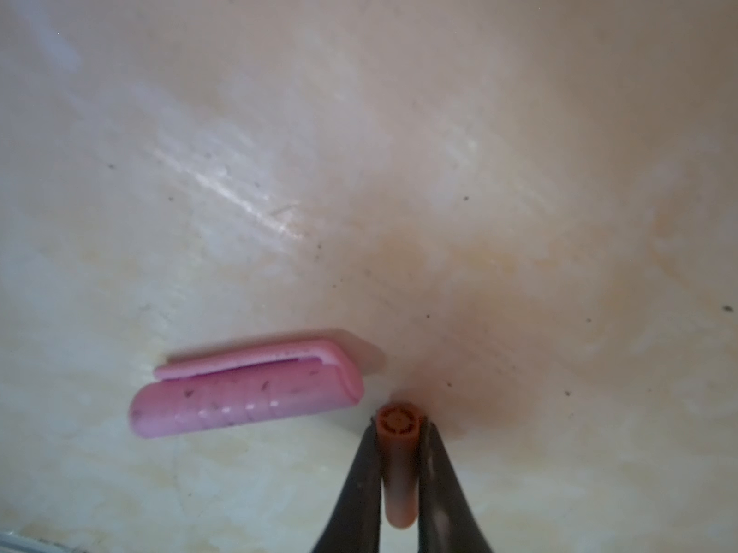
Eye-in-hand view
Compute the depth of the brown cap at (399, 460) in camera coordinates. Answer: 3 in.
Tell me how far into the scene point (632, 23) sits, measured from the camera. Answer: 2 in.
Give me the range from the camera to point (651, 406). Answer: 3 in.
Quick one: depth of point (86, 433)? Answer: 4 in.
